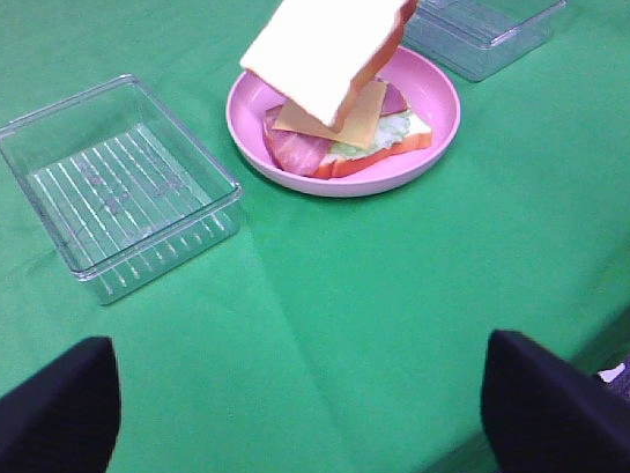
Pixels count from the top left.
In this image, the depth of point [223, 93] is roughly 580 mm.
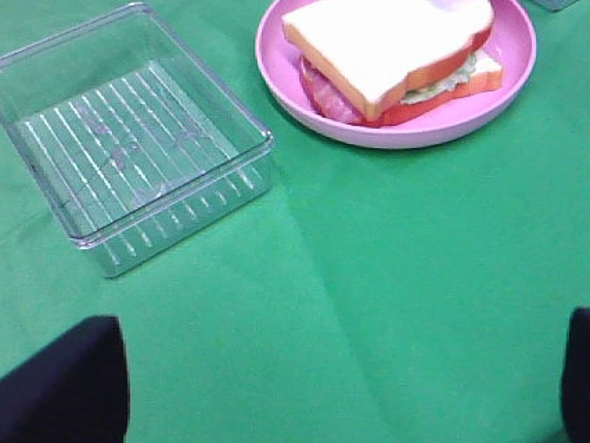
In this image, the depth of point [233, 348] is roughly 399 mm.
